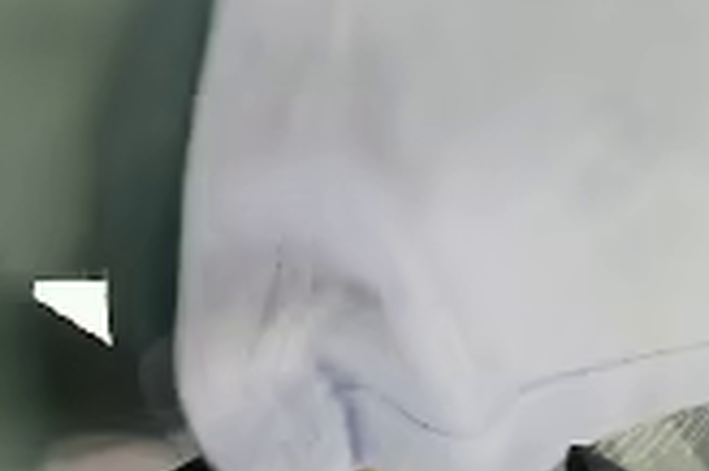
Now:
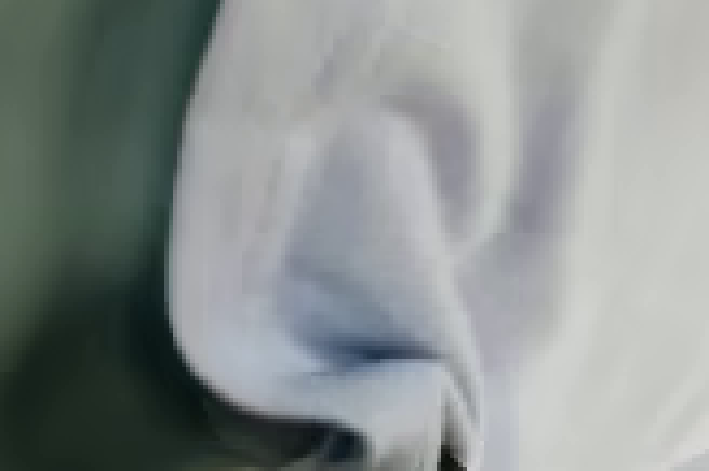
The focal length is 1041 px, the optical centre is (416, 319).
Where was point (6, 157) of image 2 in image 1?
out of view
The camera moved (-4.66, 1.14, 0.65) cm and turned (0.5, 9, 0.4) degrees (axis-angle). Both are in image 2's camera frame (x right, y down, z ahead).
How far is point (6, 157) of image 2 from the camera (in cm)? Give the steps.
Match in image 1: out of view, so can't triangulate
Depth by eye ≈ 10.0 cm
